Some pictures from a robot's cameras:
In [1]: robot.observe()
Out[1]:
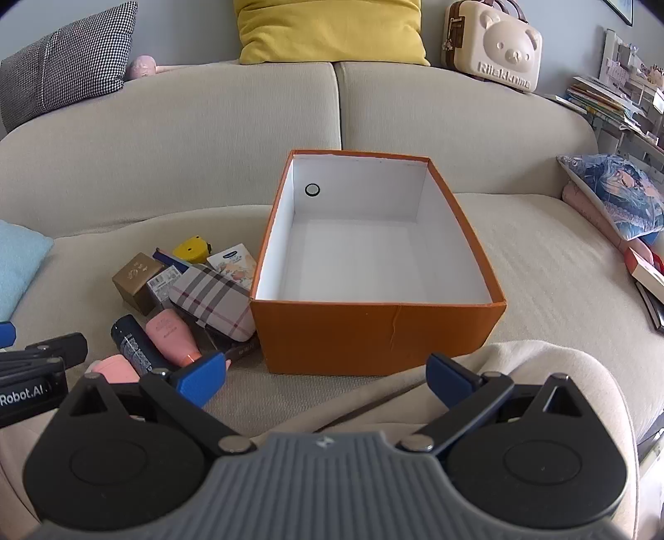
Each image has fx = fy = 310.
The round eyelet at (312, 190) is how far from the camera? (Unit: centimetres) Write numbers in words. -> forty-seven centimetres
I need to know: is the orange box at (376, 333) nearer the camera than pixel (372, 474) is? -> no
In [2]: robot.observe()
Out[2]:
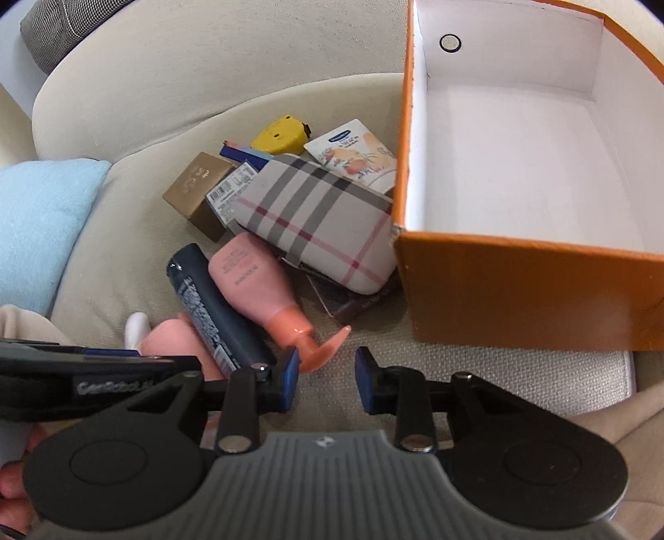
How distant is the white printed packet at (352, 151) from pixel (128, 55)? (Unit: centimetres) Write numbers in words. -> forty-seven centimetres
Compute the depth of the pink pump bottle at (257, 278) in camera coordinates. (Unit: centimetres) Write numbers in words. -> twenty centimetres
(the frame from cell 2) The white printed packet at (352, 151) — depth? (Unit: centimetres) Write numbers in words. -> twenty-four centimetres
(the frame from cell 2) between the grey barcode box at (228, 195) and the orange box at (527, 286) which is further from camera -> the grey barcode box
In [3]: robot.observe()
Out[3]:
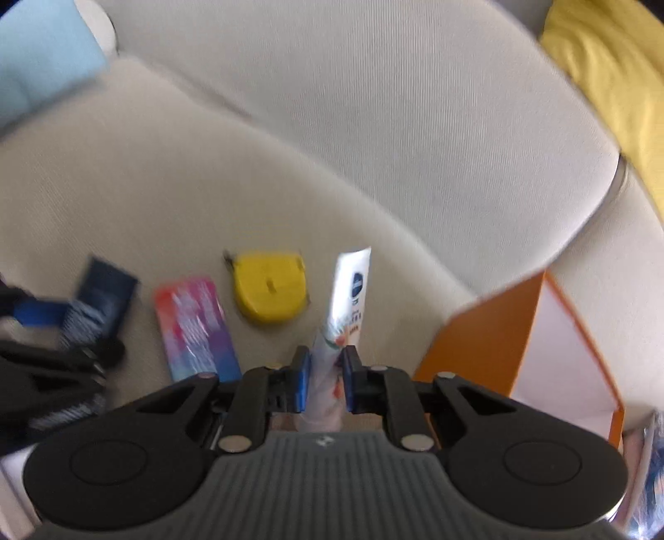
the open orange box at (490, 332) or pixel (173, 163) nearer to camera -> the open orange box at (490, 332)
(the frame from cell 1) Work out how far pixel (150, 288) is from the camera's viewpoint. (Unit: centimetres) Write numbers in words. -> thirty-three centimetres
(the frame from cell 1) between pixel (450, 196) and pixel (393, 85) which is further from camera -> pixel (393, 85)
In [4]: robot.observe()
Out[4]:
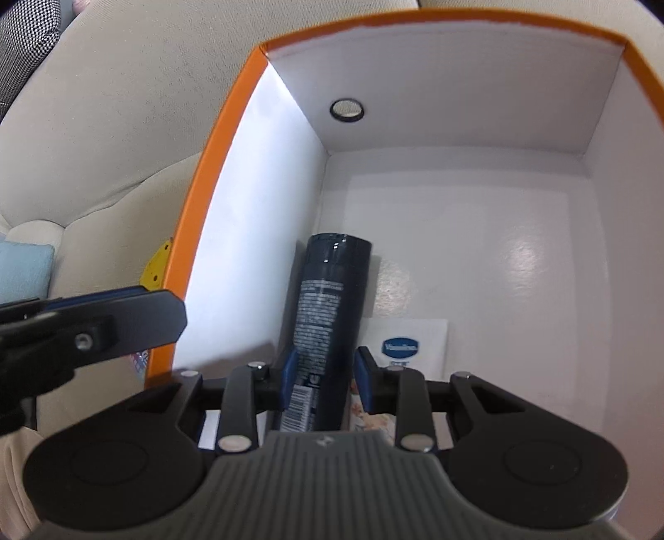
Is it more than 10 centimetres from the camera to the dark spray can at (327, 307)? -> yes
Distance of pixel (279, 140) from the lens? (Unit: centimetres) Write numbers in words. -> sixteen centimetres
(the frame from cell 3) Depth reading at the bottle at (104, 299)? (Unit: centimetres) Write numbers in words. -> fifteen centimetres
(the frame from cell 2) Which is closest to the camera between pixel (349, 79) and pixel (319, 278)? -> pixel (319, 278)
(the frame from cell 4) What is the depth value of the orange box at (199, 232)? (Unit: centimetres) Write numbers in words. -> twelve centimetres
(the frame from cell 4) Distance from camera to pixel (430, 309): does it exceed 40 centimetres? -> no
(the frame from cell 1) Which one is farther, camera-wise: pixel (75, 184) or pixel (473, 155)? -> pixel (473, 155)
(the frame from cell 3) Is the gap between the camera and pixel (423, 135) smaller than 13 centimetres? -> no
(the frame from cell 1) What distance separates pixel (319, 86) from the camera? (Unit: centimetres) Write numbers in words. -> fifty-three centimetres
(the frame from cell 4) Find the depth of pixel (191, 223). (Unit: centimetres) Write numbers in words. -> twelve centimetres
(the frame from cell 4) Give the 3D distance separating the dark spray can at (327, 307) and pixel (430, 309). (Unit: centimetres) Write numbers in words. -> seven centimetres
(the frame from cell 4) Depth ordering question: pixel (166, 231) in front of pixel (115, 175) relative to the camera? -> yes
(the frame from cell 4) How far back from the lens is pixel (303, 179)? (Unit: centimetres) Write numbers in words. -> twenty centimetres
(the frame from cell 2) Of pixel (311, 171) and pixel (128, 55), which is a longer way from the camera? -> pixel (128, 55)
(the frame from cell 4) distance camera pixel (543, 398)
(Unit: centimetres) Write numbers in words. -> fifteen centimetres
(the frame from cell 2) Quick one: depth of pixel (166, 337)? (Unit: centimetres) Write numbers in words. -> twenty-one centimetres
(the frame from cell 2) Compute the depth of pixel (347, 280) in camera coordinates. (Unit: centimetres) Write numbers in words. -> eighteen centimetres
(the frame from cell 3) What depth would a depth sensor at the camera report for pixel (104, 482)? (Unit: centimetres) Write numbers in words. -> four centimetres
